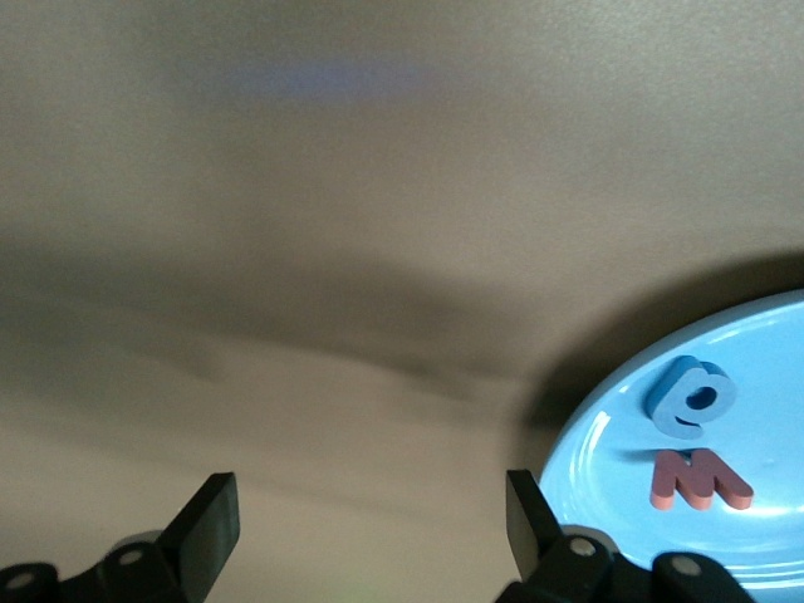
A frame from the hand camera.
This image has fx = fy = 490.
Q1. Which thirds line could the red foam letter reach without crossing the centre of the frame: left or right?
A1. Right

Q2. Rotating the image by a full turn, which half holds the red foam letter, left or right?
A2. Right

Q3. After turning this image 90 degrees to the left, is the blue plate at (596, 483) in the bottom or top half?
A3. Top

